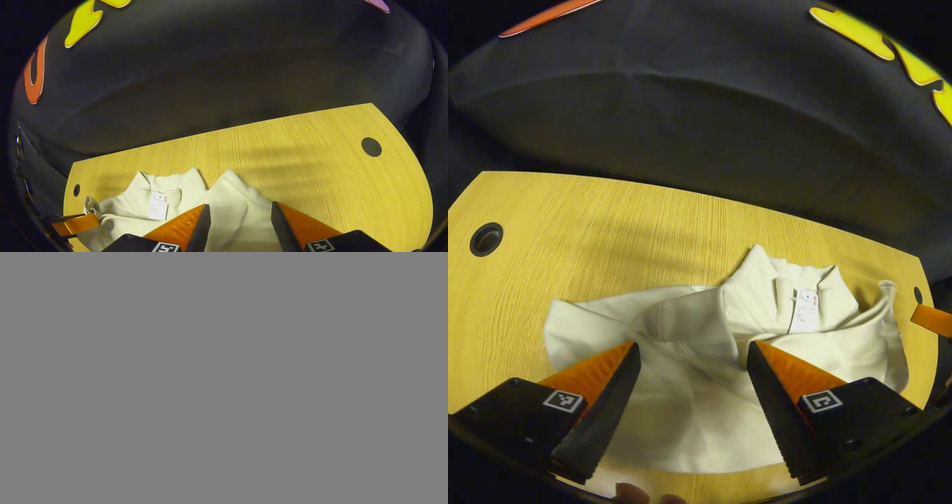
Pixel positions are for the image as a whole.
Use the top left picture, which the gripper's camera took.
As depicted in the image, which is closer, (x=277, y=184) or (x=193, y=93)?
(x=277, y=184)

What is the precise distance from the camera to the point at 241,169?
28.0cm

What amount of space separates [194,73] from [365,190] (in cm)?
40.2

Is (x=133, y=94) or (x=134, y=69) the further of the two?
(x=133, y=94)

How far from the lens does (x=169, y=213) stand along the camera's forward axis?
23.0 cm

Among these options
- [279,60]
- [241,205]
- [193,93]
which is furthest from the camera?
[193,93]

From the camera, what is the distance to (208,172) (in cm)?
29.1

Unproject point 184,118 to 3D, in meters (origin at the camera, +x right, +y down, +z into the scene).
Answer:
(-0.093, -0.022, 0.356)

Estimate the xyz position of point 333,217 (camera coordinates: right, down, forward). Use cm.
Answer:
(17.6, 16.5, 16.1)

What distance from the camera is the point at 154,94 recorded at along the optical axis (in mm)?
298

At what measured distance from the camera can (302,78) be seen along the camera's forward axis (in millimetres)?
285

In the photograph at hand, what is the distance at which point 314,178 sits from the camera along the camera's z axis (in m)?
0.228

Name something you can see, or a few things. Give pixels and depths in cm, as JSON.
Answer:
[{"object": "label", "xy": [158, 205], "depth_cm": 24.4}]

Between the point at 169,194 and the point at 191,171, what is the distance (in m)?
0.069

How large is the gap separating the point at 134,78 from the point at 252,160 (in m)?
0.303

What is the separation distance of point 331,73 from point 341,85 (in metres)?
0.057

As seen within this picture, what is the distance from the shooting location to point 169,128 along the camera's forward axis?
1.235 feet

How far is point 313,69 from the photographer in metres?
0.266
